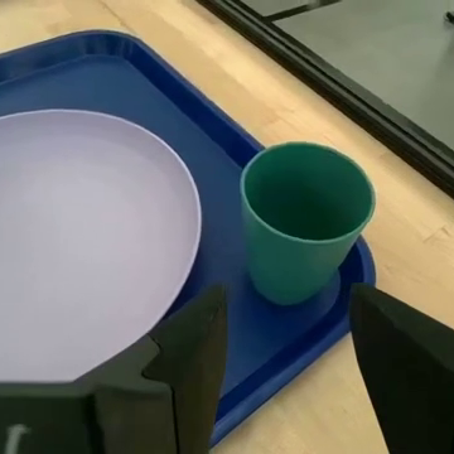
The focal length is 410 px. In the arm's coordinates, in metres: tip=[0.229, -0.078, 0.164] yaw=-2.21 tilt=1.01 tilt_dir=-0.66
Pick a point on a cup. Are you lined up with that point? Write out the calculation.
Cup: pixel (305, 187)
Where the gripper would land if lowered straight down: (253, 432)
Offset right in the image ~ 0.032 m
Offset up in the image ~ 0.140 m
Image right, in the arm's axes = (cos(yaw), sin(yaw)) = (cos(-2.21), sin(-2.21)) = (-0.597, -0.803)
Image up, in the arm's axes = (-sin(yaw), cos(yaw)) = (0.803, -0.597)
Move = offset right * image right + offset up * image up = 0.032 * (-0.597, -0.803) + 0.140 * (0.803, -0.597) = (0.093, -0.109) m
Target = tip + move = (0.229, -0.078) + (0.093, -0.109) = (0.322, -0.187) m
Length of the move = sqrt(0.093**2 + (-0.109)**2) = 0.143 m
Lined up (within 0.02 m)? 0.143 >= 0.02, so no
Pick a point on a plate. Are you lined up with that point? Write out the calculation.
Plate: pixel (23, 233)
Where the gripper would land if lowered straight down: (253, 432)
Offset right in the image ~ -0.179 m
Offset up in the image ~ 0.136 m
Image right, in the arm's axes = (cos(yaw), sin(yaw)) = (cos(-2.21), sin(-2.21)) = (-0.597, -0.803)
Image up, in the arm's axes = (-sin(yaw), cos(yaw)) = (0.803, -0.597)
Move = offset right * image right + offset up * image up = -0.179 * (-0.597, -0.803) + 0.136 * (0.803, -0.597) = (0.216, 0.063) m
Target = tip + move = (0.229, -0.078) + (0.216, 0.063) = (0.445, -0.015) m
Length of the move = sqrt(0.216**2 + 0.063**2) = 0.225 m
Lined up (within 0.02 m)? 0.225 >= 0.02, so no
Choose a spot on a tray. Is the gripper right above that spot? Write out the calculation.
Tray: pixel (96, 71)
Where the gripper would land if lowered straight down: (253, 432)
Offset right in the image ~ -0.179 m
Offset up in the image ~ 0.370 m
Image right, in the arm's axes = (cos(yaw), sin(yaw)) = (cos(-2.21), sin(-2.21)) = (-0.597, -0.803)
Image up, in the arm's axes = (-sin(yaw), cos(yaw)) = (0.803, -0.597)
Move = offset right * image right + offset up * image up = -0.179 * (-0.597, -0.803) + 0.370 * (0.803, -0.597) = (0.404, -0.077) m
Target = tip + move = (0.229, -0.078) + (0.404, -0.077) = (0.633, -0.155) m
Length of the move = sqrt(0.404**2 + (-0.077)**2) = 0.411 m
Lined up (within 0.02 m)? 0.411 >= 0.02, so no
